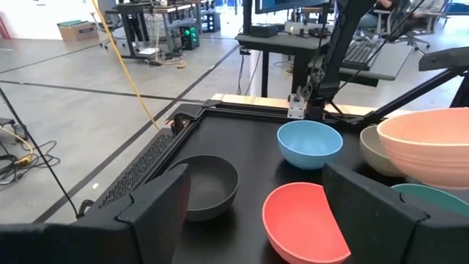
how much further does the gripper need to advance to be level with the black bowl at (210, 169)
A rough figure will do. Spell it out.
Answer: Thirty-six centimetres.
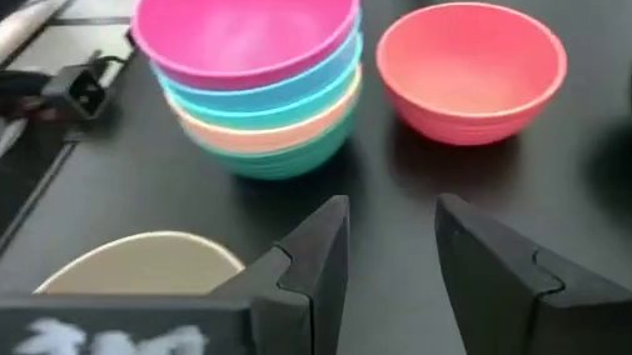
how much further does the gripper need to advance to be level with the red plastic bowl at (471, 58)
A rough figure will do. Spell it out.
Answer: Thirty centimetres.
